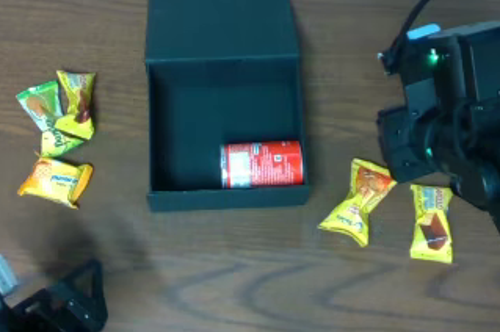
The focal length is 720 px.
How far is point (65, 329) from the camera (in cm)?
70.0
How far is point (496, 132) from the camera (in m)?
0.531
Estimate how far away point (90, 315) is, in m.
0.709
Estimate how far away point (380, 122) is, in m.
0.650
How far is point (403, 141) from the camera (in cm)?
65.3
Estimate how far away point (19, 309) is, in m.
0.730
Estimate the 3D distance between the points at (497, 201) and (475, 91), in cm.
8.7
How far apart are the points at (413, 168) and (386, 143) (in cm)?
3.6
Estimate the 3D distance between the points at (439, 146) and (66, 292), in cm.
38.0
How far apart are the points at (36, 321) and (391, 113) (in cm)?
39.5
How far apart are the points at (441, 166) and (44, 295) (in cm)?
47.1
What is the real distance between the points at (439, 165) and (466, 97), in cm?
8.6
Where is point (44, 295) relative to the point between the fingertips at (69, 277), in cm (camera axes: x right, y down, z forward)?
-3.3, 2.3, 2.0
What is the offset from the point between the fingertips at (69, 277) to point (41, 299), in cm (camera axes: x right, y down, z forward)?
-3.5, 2.7, 1.4
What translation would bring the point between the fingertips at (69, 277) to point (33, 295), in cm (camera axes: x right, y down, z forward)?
-4.3, 2.1, 0.8
